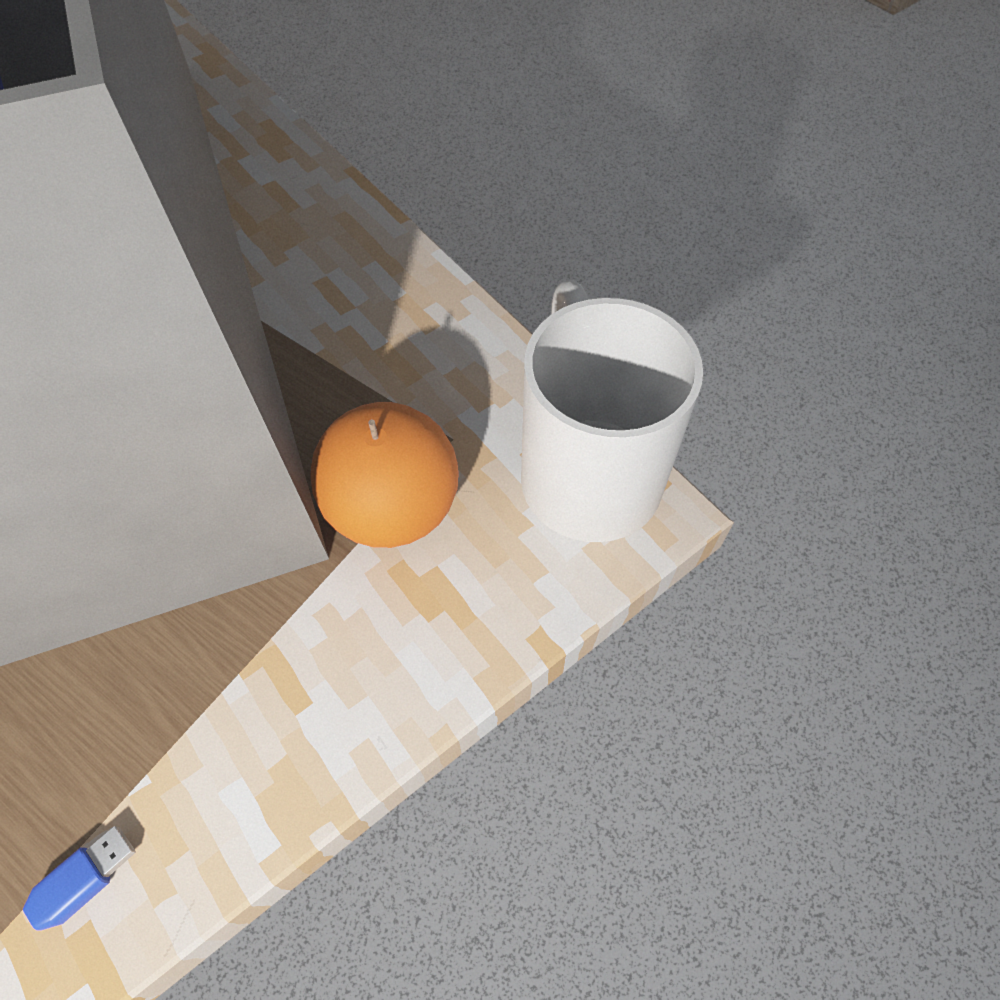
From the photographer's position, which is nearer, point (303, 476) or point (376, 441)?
point (376, 441)

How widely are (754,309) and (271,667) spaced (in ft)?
4.858

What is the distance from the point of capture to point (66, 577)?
0.284 meters

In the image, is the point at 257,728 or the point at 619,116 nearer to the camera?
the point at 257,728

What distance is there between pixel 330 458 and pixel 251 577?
0.226 feet

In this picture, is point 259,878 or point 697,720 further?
point 697,720

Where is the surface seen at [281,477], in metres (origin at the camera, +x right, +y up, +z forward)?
(-0.080, 0.008, 0.280)

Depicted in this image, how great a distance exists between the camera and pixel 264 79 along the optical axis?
198.9 centimetres

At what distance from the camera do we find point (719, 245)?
5.494ft

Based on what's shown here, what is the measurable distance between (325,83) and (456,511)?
6.552 feet

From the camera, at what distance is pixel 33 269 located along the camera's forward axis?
0.179 m

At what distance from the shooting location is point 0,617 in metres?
0.290

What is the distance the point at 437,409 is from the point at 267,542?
0.114m

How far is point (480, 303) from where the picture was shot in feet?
1.373

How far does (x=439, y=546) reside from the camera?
346 millimetres

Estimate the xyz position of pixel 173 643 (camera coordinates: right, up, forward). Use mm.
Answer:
(-138, -61, 324)

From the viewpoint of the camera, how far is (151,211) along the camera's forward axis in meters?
0.177
